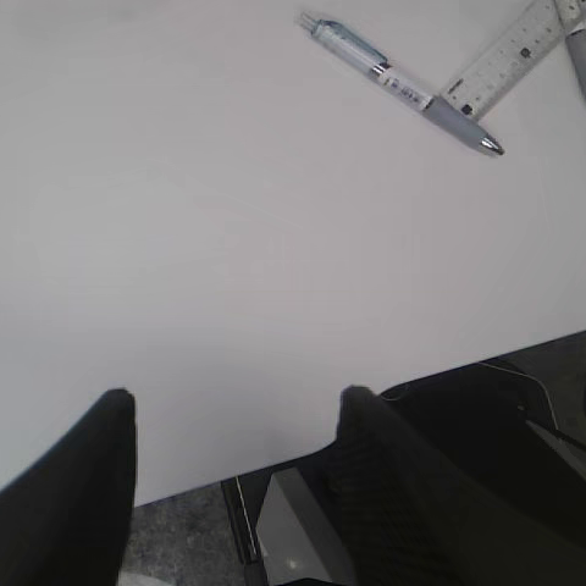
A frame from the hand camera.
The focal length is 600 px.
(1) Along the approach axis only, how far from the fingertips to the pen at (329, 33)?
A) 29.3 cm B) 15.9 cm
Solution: A)
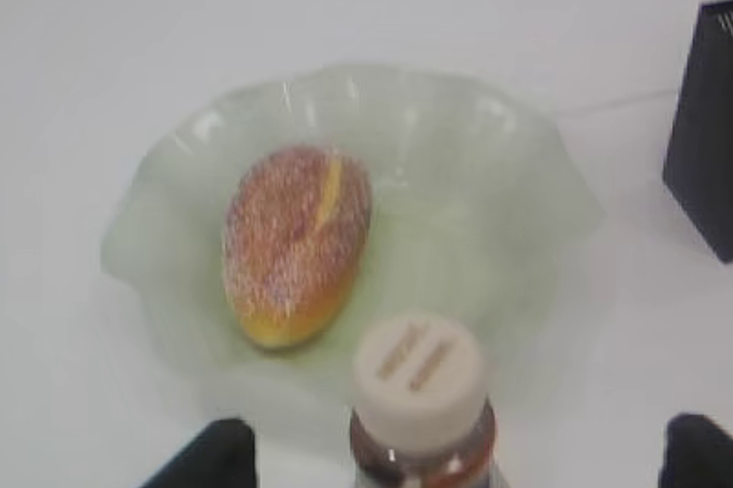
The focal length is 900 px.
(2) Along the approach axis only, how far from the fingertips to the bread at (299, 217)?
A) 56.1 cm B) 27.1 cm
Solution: B)
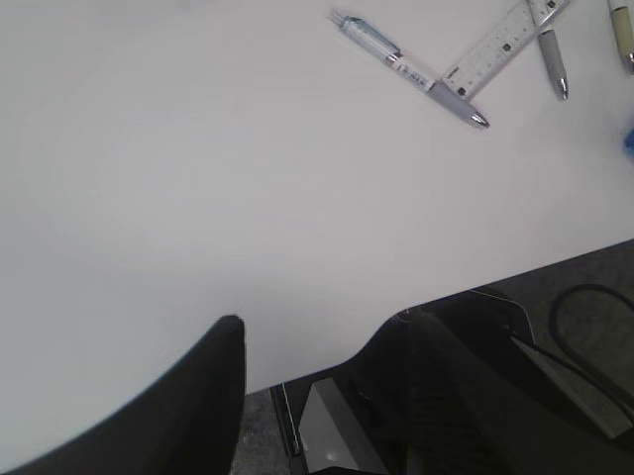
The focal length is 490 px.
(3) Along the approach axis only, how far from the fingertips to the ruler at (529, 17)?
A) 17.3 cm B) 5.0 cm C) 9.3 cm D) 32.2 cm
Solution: D)
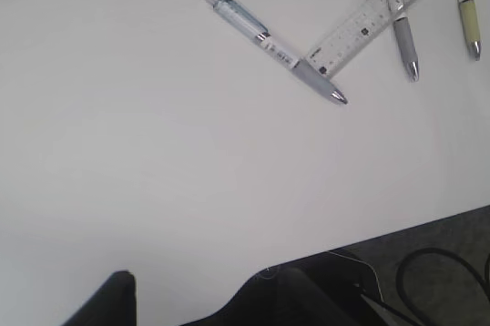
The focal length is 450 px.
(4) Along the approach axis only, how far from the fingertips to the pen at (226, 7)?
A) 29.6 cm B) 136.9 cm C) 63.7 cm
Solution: A)
